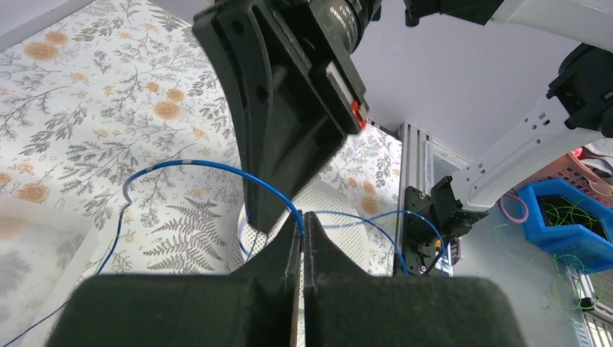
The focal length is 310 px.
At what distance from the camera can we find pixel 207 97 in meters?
0.580

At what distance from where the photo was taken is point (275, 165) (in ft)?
0.602

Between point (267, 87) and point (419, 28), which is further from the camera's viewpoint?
point (419, 28)

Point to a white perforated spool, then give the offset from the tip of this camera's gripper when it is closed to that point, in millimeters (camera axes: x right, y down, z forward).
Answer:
(340, 206), offset (52, 28, 339)

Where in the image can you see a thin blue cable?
(208, 164)

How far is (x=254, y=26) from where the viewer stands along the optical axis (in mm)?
141

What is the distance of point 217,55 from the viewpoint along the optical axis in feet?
0.546

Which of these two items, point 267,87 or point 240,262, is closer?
point 267,87

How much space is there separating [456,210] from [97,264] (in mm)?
509

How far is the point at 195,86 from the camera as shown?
58.2 centimetres

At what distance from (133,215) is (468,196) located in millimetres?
487

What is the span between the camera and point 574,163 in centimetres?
73.7

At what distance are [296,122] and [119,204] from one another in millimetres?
343

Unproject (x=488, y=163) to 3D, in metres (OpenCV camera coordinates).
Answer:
(0.263, -0.019, 0.450)

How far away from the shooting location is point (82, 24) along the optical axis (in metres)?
0.547

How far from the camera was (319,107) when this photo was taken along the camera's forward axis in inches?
7.19

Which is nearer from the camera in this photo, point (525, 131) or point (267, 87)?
point (267, 87)

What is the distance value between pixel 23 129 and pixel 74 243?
7.21 inches

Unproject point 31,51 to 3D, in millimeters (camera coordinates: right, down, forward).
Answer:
(-430, -194, 478)
